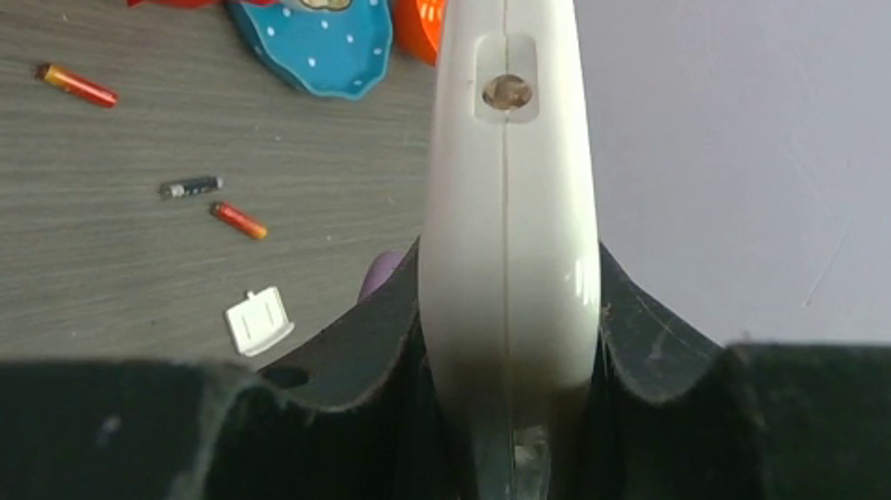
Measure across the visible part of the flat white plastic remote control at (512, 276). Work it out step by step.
Physical size ≈ 1.8 cm
Opposite edges: (417, 276), (599, 276)
Size in the image = 599 - 417 = 182 px
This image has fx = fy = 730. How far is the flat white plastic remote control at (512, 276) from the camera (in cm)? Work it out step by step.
Depth = focal length · physical size / size in the image = 730 · 1.8 / 182 = 7.2 cm
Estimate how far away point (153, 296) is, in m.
0.444
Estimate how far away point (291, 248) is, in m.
0.557
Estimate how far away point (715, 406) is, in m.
0.037
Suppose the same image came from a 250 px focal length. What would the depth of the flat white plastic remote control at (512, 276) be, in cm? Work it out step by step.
Depth = focal length · physical size / size in the image = 250 · 1.8 / 182 = 2.5 cm
